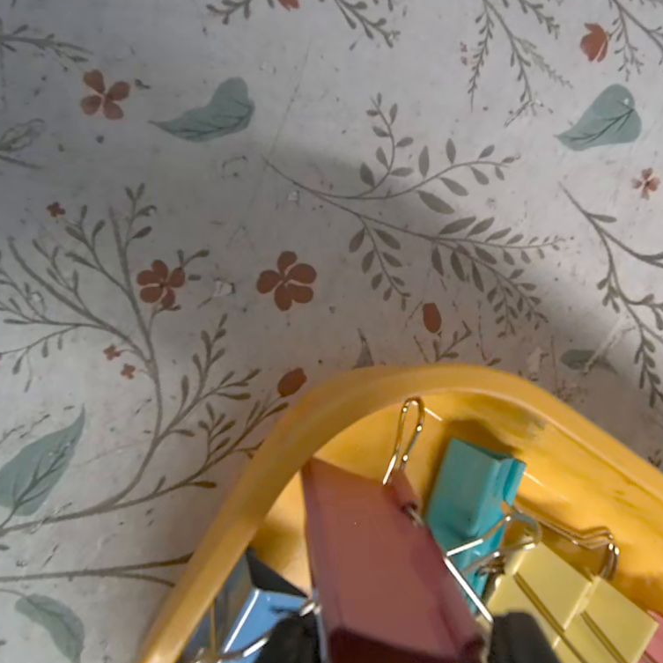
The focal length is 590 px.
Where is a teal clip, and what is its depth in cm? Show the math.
Position in the image: (476, 483)
Endpoints: (430, 495), (502, 518)
Apparent span = sqrt((502 - 430)^2 + (518 - 495)^2) = 76 px
Physical span ≈ 2.3 cm
Distance = focal length * physical span / apparent span = 590 * 2.3 / 76 = 17.9 cm
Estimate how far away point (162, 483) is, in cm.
17.5
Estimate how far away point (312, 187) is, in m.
0.180
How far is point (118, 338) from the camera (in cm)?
16.8
